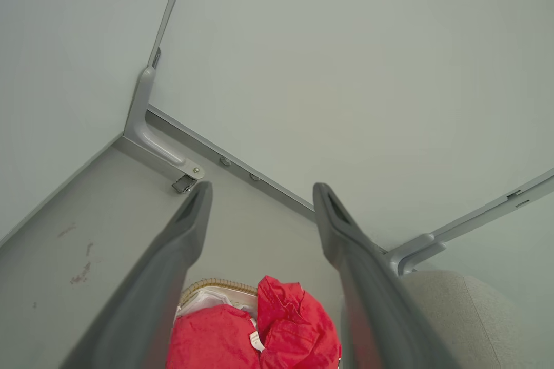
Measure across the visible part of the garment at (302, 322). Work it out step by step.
Physical size ≈ 13.5 cm
Edges: (257, 322), (332, 322)
Apparent size = 332 - 257 = 75 px
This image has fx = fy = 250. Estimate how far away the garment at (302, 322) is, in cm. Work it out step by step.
Distance from the camera = focal length × physical size / apparent size = 250 × 13.5 / 75 = 45.0 cm
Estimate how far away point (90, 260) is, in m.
0.457
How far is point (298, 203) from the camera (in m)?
0.898
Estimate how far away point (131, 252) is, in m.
0.504
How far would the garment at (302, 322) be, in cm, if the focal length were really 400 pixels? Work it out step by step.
Distance from the camera = focal length × physical size / apparent size = 400 × 13.5 / 75 = 72.0 cm
